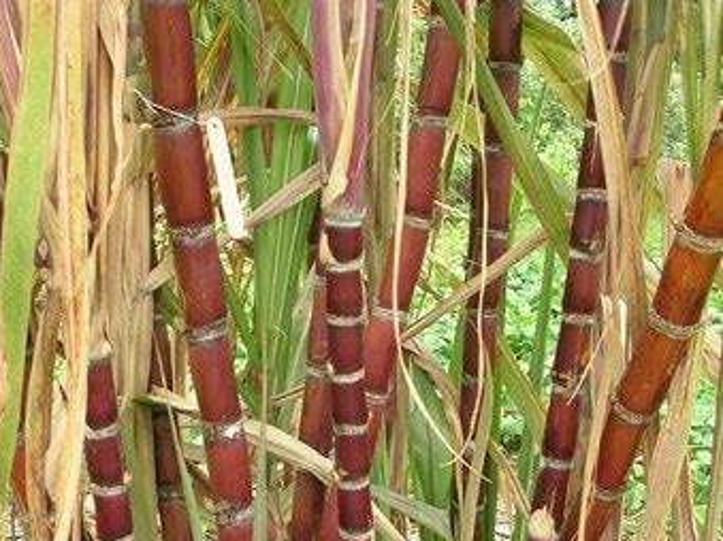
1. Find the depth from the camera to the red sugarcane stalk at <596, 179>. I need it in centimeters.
189.3cm, roughly.
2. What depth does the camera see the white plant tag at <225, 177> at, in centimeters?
Somewhere near 166.5cm.
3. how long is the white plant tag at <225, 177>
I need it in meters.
close to 0.097m
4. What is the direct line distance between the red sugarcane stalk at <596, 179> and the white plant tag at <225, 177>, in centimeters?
Just about 39.8cm.
